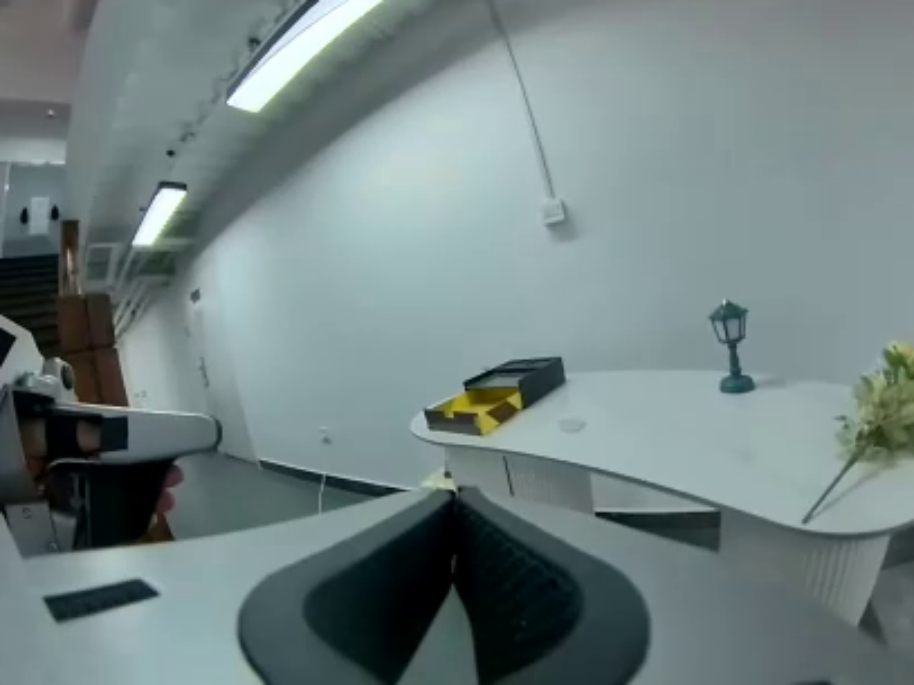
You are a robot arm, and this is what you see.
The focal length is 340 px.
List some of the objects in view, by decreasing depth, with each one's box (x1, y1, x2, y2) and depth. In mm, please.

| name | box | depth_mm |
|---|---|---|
| ceiling light | [132, 182, 186, 247] | 1896 |
| yellow and black box | [424, 357, 566, 436] | 963 |
| cardboard box | [424, 389, 523, 436] | 955 |
| dark green lantern | [710, 301, 755, 393] | 583 |

